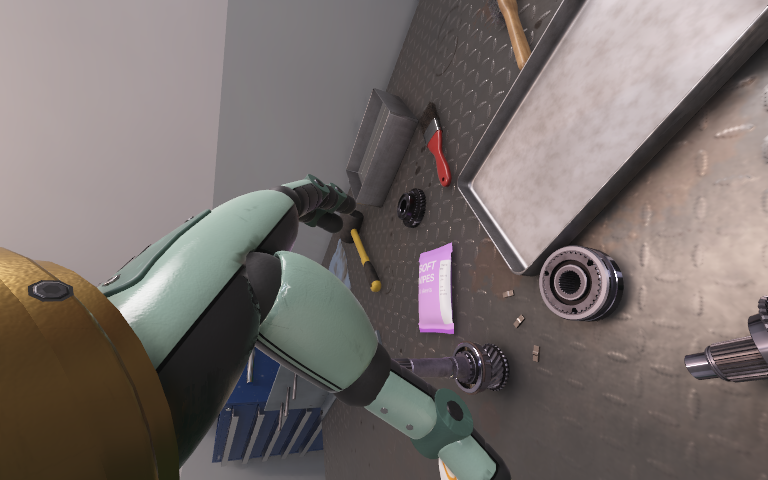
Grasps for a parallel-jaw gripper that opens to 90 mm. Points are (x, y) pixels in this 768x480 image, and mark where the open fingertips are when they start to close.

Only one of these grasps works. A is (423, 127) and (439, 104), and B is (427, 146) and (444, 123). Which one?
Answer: B

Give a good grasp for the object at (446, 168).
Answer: [[427, 152], [446, 130]]

